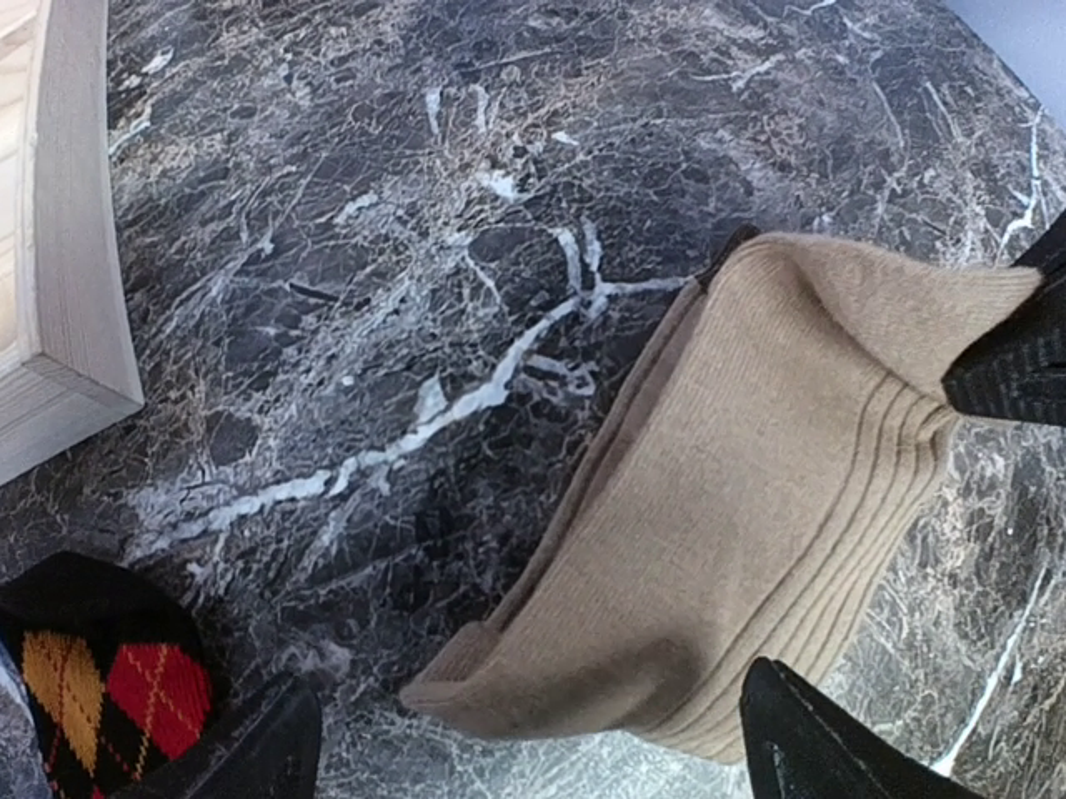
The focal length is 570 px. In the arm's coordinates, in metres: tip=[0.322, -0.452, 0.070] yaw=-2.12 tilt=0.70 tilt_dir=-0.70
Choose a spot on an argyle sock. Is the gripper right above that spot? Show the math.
Argyle sock: pixel (105, 653)
Going straight down, the gripper lands at: (526, 693)
Gap right in the picture ≈ -0.117 m
Gap up in the picture ≈ -0.007 m (as if seen from straight overhead; perspective puts the point's pixel above the landing spot)
Picture right, in the arm's axes = (cos(yaw), sin(yaw)) = (cos(-2.12), sin(-2.12)) = (-0.522, -0.853)
Picture up, in the arm's axes = (-sin(yaw), cos(yaw)) = (0.853, -0.522)
Move = gap right × picture right + gap up × picture up = -0.117 × (-0.522, -0.853) + (-0.007) × (0.853, -0.522) = (0.055, 0.103) m
Goal = tip + move = (0.322, -0.452) + (0.055, 0.103) = (0.377, -0.349) m
Length of the move = √(0.055² + 0.103²) = 0.117 m
Lined up (within 0.02 m)? 0.117 ≥ 0.02, so no
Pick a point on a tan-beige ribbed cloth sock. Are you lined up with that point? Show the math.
Tan-beige ribbed cloth sock: pixel (760, 466)
Going straight down, the gripper lands at: (526, 693)
Gap right in the picture ≈ 0.046 m
Gap up in the picture ≈ 0.042 m
Picture right, in the arm's axes = (cos(yaw), sin(yaw)) = (cos(-2.12), sin(-2.12)) = (-0.522, -0.853)
Picture up, in the arm's axes = (-sin(yaw), cos(yaw)) = (0.853, -0.522)
Move = gap right × picture right + gap up × picture up = 0.046 × (-0.522, -0.853) + 0.042 × (0.853, -0.522) = (0.012, -0.061) m
Goal = tip + move = (0.322, -0.452) + (0.012, -0.061) = (0.334, -0.513) m
Length of the move = √(0.012² + (-0.061)²) = 0.062 m
Lined up (within 0.02 m)? 0.062 ≥ 0.02, so no
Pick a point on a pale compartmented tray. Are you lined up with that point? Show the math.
Pale compartmented tray: pixel (69, 367)
Going straight down, the gripper lands at: (526, 693)
Gap right in the picture ≈ -0.110 m
Gap up in the picture ≈ 0.066 m
Picture right, in the arm's axes = (cos(yaw), sin(yaw)) = (cos(-2.12), sin(-2.12)) = (-0.522, -0.853)
Picture up, in the arm's axes = (-sin(yaw), cos(yaw)) = (0.853, -0.522)
Move = gap right × picture right + gap up × picture up = -0.110 × (-0.522, -0.853) + 0.066 × (0.853, -0.522) = (0.114, 0.059) m
Goal = tip + move = (0.322, -0.452) + (0.114, 0.059) = (0.436, -0.393) m
Length of the move = √(0.114² + 0.059²) = 0.128 m
Lined up (within 0.02 m)? 0.128 ≥ 0.02, so no
